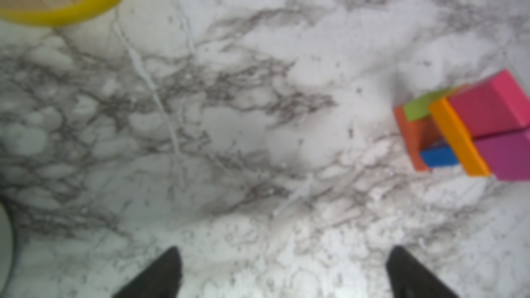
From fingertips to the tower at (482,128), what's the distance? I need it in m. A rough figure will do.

roughly 0.15 metres

